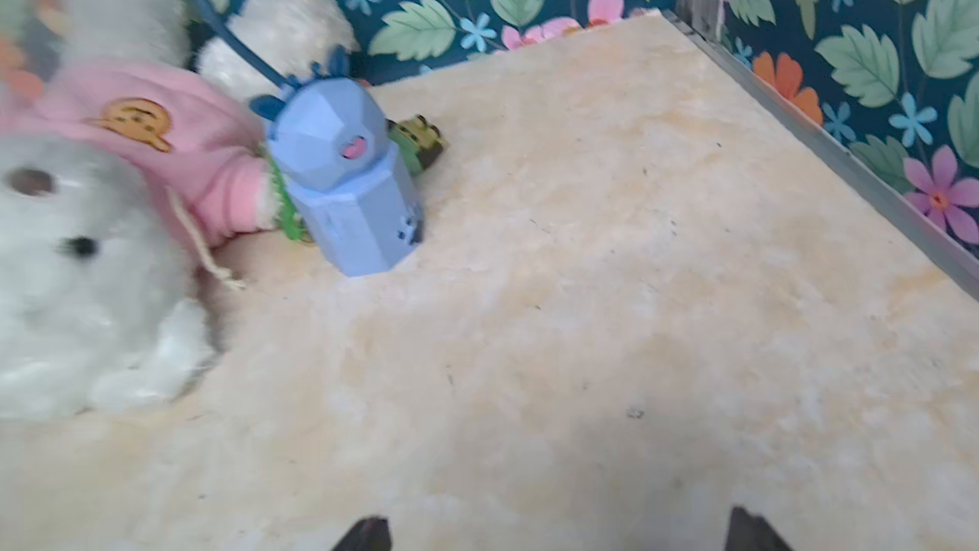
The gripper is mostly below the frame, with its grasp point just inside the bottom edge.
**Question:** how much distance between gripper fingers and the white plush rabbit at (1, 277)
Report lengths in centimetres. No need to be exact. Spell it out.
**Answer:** Twenty-five centimetres

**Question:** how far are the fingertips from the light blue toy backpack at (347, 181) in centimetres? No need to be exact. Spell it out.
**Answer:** Twenty-two centimetres

